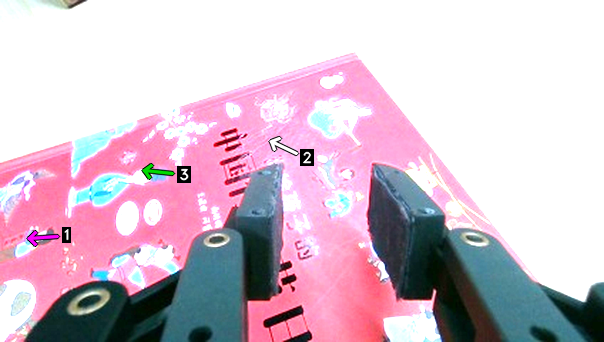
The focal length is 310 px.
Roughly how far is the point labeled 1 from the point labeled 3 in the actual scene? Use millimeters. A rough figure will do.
57mm
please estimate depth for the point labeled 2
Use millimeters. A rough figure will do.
159mm
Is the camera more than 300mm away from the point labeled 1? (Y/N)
N
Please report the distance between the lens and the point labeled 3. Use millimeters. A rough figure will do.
157mm
